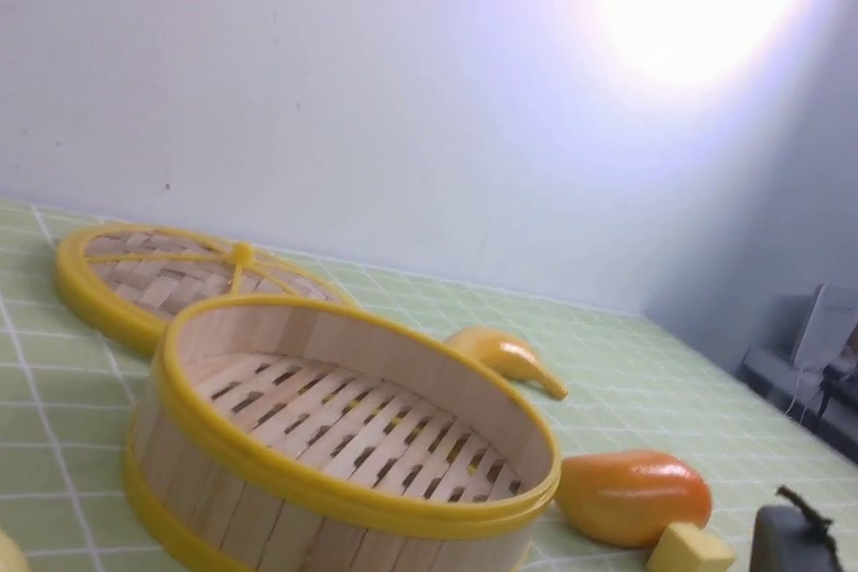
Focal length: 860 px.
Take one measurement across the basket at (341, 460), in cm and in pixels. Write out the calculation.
Actual size ≈ 19.7 cm
Opposite edges: (146, 391), (527, 545)
Apparent size = sqrt((527 - 146)^2 + (545 - 391)^2) = 411 px
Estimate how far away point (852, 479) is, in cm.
92.2
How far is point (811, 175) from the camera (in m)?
1.23
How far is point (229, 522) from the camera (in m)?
0.37
